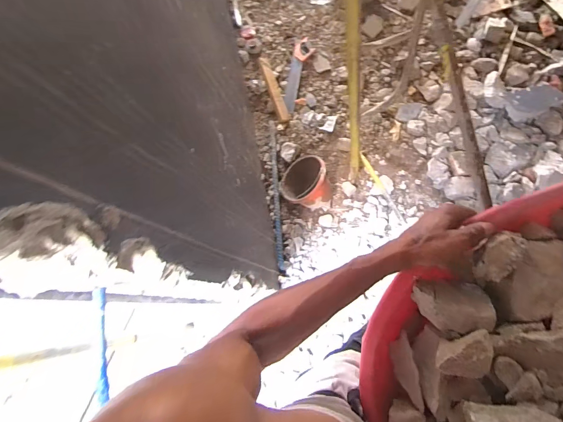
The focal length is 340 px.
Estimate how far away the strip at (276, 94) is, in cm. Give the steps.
Endpoints: (261, 56), (285, 123)
Actual size ≈ 39.4 cm
Apparent size = √((285 - 261)² + (123 - 56)²) = 71 px
Depth = focal length × actual size / apparent size = 340 × 39.4 / 71 = 188.7 cm
